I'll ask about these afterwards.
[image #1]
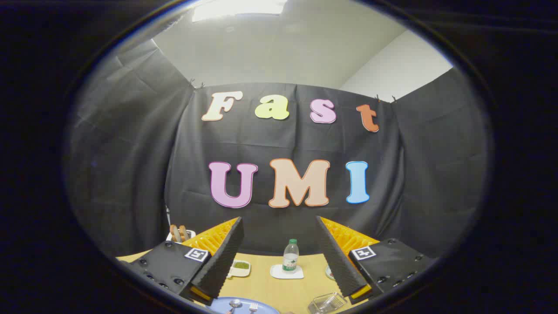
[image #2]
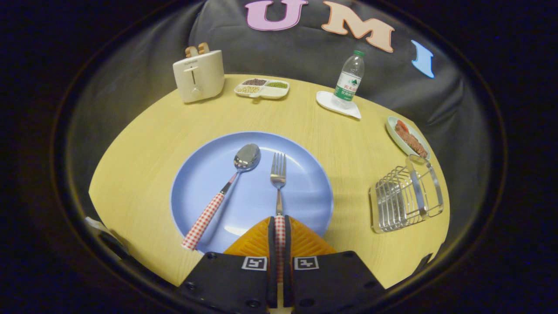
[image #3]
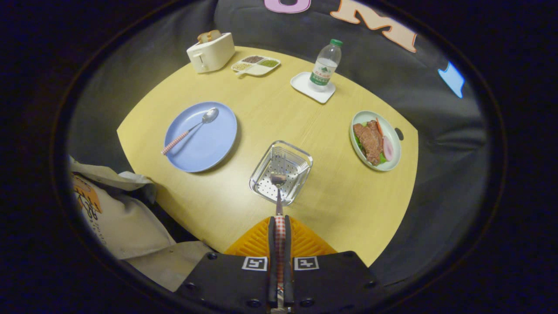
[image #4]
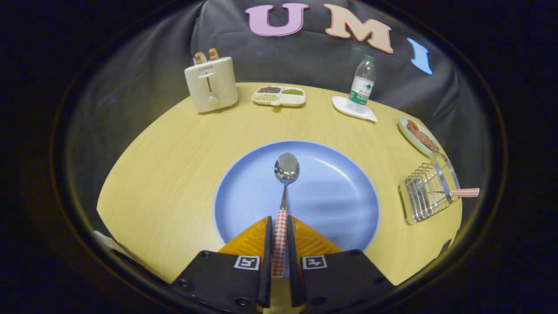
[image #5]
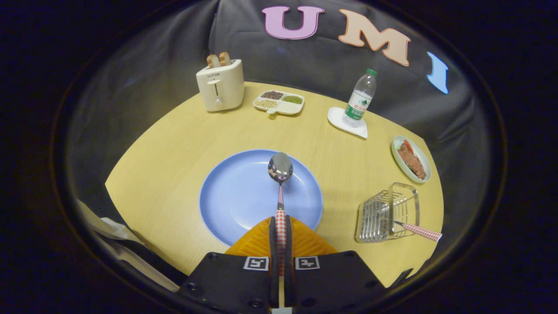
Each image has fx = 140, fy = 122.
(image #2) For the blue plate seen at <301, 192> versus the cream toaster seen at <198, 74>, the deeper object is the cream toaster.
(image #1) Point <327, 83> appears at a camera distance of 103.7 inches.
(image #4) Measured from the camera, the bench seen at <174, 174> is 8.1 inches away.
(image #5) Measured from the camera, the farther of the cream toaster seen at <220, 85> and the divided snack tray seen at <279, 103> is the divided snack tray.
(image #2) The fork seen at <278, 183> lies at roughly 7.7 inches from the camera.
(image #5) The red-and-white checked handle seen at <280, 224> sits 4.9 inches from the camera.
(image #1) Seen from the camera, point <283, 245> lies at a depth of 26.5 inches.
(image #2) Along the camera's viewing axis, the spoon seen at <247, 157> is 8.3 inches out.
